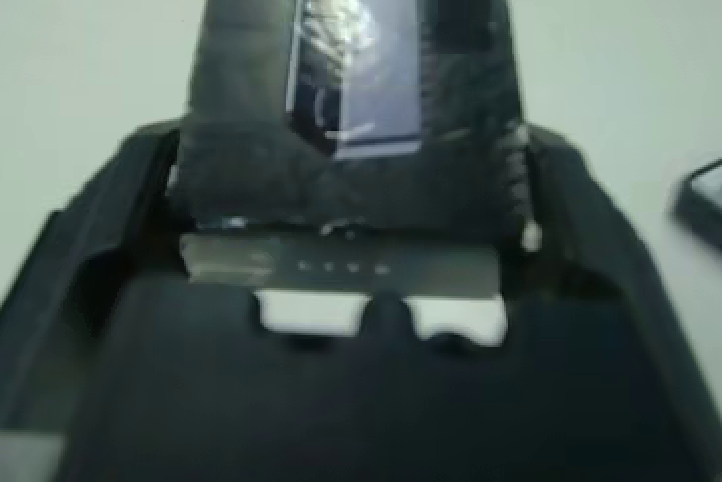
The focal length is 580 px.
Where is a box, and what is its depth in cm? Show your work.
Position in the image: (356, 96)
Opposite edges: (208, 4), (507, 19)
Apparent size = sqrt((507 - 208)**2 + (19 - 4)**2) = 299 px
Actual size ~ 5.4 cm
Distance from the camera = focal length * actual size / apparent size = 580 * 5.4 / 299 = 10.5 cm
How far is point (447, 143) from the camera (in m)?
0.092
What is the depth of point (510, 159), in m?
0.091
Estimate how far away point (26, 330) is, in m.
0.067
